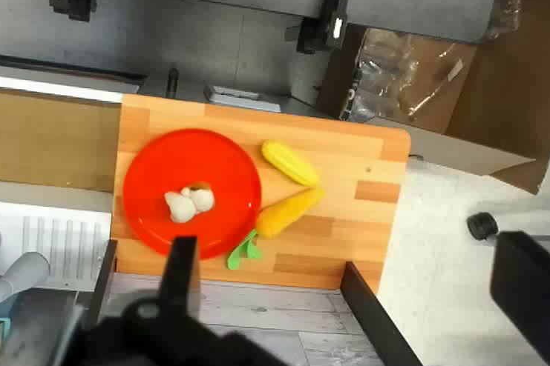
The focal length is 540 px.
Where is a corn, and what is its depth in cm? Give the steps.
Pixel: (291, 164)
Endpoints: (262, 143), (318, 183)
Size in the image = sqrt((318 - 262)^2 + (183 - 143)^2) = 69 px
Physical size ≈ 9.0 cm
Distance = focal length * physical size / size in the image = 540 * 9.0 / 69 = 70.4 cm
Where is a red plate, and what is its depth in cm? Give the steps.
Pixel: (192, 156)
Endpoints: (123, 184), (260, 201)
Size in the image = sqrt((260 - 123)^2 + (201 - 184)^2) = 138 px
Physical size ≈ 18.4 cm
Distance = focal length * physical size / size in the image = 540 * 18.4 / 138 = 72.0 cm
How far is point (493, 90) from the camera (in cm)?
119.2
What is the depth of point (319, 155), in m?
0.742
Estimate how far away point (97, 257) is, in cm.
75.8
